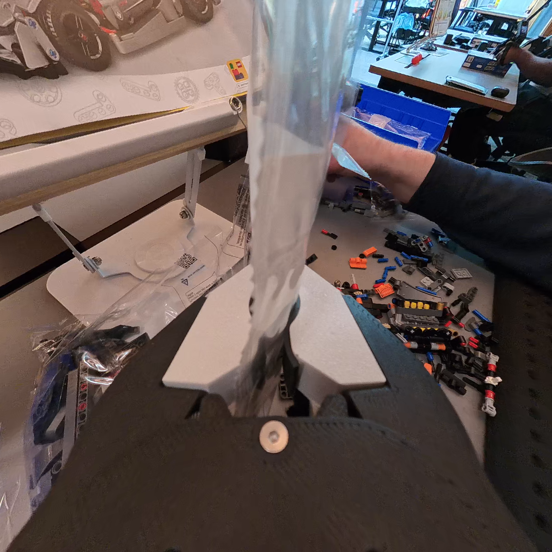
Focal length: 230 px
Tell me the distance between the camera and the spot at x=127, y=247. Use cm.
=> 32 centimetres
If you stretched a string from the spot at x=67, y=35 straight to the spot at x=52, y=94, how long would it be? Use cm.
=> 4 centimetres
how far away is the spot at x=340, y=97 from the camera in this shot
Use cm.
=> 7 centimetres
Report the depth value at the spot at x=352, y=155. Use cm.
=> 32 centimetres
